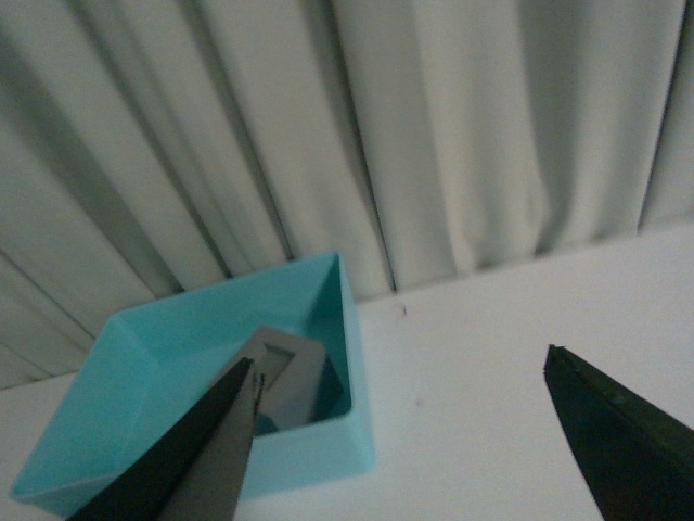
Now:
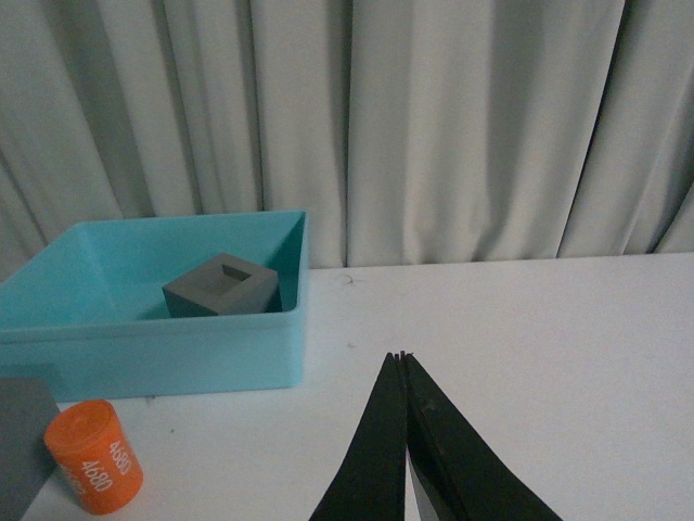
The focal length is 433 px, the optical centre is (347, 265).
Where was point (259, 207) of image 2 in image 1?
[287, 254]
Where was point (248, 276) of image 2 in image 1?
[294, 354]
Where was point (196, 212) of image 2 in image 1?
[222, 271]
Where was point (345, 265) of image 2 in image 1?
[393, 289]
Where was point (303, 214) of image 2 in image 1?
[335, 256]
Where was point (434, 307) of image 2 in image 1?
[504, 330]
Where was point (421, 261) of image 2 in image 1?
[477, 266]
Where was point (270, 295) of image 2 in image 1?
[321, 373]
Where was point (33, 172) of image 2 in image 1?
[53, 277]
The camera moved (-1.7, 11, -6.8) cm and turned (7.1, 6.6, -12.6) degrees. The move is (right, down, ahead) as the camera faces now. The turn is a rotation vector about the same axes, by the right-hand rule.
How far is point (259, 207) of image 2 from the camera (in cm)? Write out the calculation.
Same point in image 1: (287, 254)
Lens distortion: small
With the camera's turn undone = (287, 254) rotated by (-7.1, -6.6, 12.6) degrees = (233, 289)
Disparity in y = 289 - 207 = 82 px
Pixels from centre = 289 - 265 = 24 px
Depth = (focal length × move down - pixels from centre × move ahead) / disparity = (433 × 11 - 24 × (-6.8)) / 82 = (4763 - (-163.2)) / 82 = 4926.2 / 82 = 60.1 cm
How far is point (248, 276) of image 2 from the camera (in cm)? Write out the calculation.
Same point in image 1: (294, 354)
Lens distortion: small
With the camera's turn undone = (294, 354) rotated by (-7.1, -6.6, 12.6) degrees = (215, 394)
Disparity in y = 394 - 276 = 118 px
Pixels from centre = 394 - 265 = 129 px
Depth = (focal length × move down - pixels from centre × move ahead) / disparity = (433 × 11 - 129 × (-6.8)) / 118 = (4763 - (-877.2)) / 118 = 5640.2 / 118 = 47.8 cm
